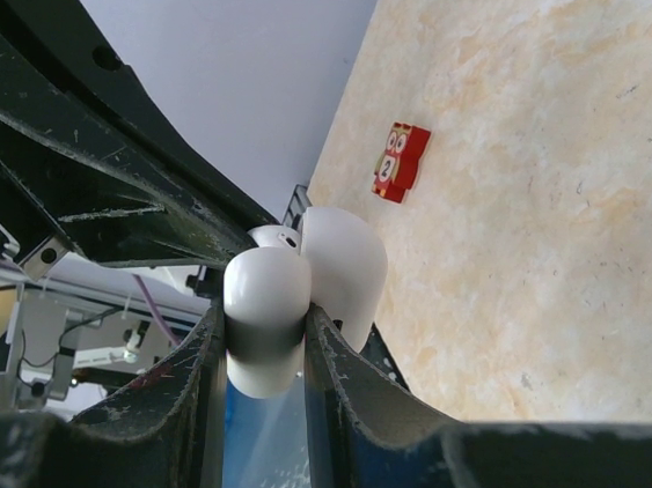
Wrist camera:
Of the two, point (127, 137) and point (263, 111), the one nearest the camera is point (127, 137).
Point (24, 320) has a depth from the camera of 31.6in.
In the depth comparison of point (254, 171) and point (507, 177), the closer one is point (507, 177).
Of point (386, 239) and point (532, 202), nearest the camera position is point (532, 202).
distance from point (263, 111) to point (532, 202) is roughly 22.0in
